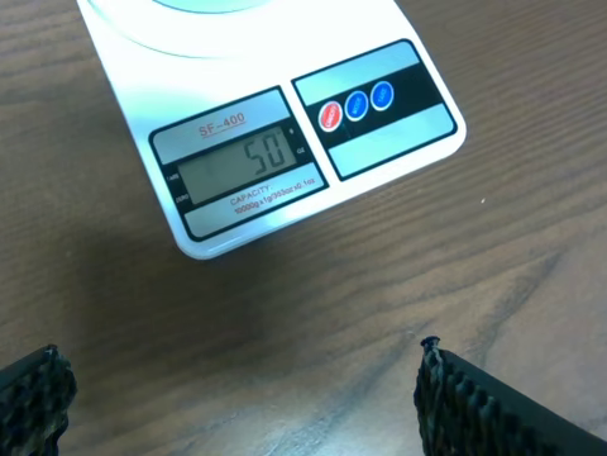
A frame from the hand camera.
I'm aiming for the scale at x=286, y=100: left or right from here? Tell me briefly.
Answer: Right for the scale at x=286, y=100.
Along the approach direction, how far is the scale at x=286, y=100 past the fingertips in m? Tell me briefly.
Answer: Still 0.133 m.
